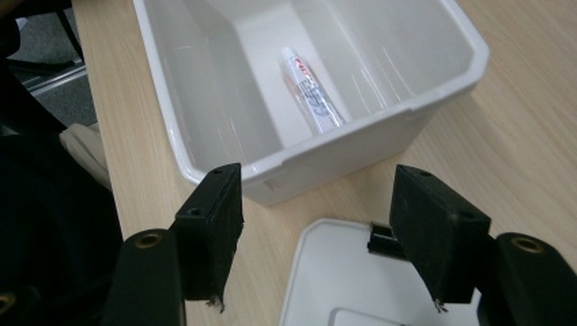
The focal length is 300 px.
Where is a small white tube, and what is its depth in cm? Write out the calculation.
Location: (327, 118)
Edge pixels: (300, 95), (318, 83)
Size in the image = √((318 - 300)² + (95 - 83)²) = 22 px
Physical size ≈ 2.2 cm
Depth = focal length × physical size / size in the image = 300 × 2.2 / 22 = 30.0 cm
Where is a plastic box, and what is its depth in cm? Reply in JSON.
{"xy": [203, 49], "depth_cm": 33.4}
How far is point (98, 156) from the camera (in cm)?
40.9
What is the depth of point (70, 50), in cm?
120.8
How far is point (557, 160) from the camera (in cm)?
25.7
